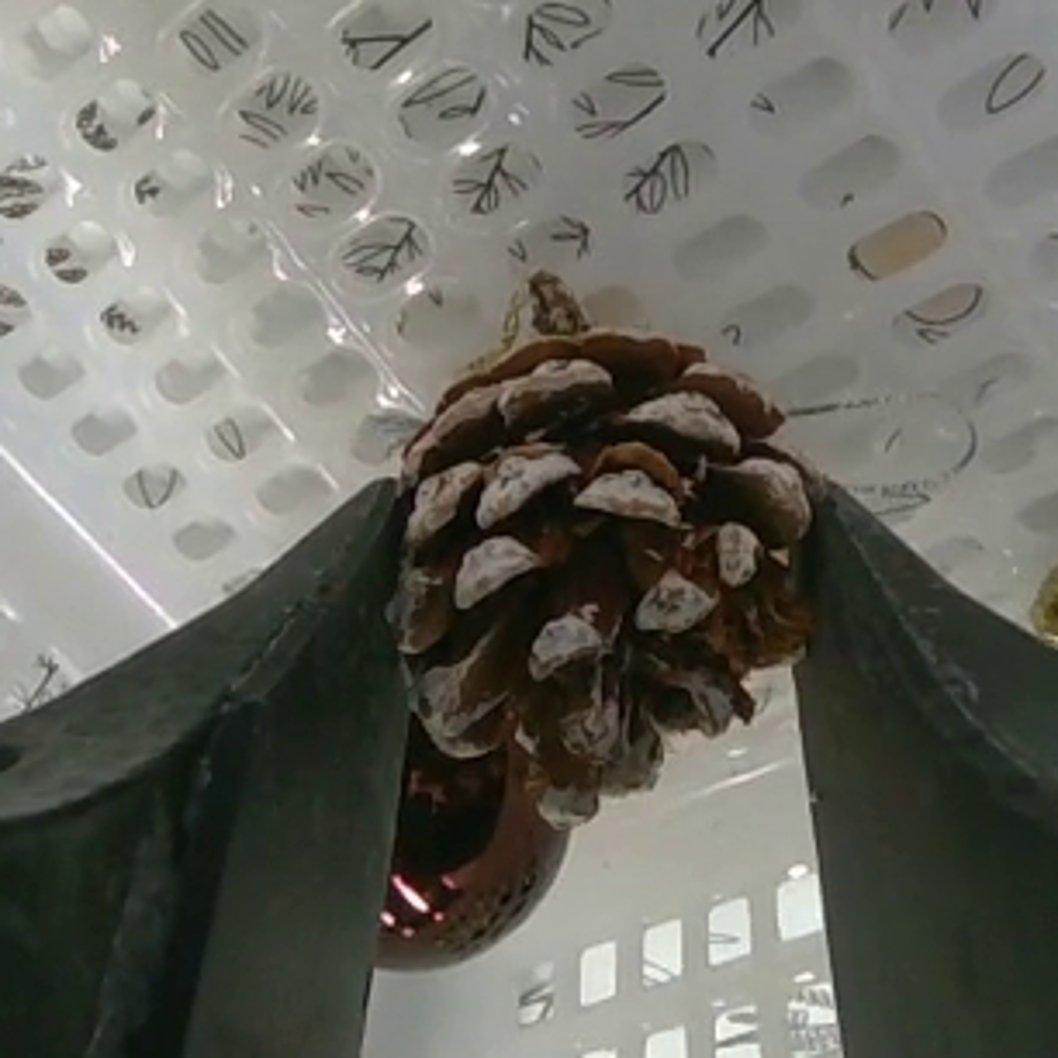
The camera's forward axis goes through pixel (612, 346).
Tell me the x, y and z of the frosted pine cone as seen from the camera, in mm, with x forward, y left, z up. 125, 0, -16
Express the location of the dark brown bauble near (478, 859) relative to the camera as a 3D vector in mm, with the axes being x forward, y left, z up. 152, 15, -58
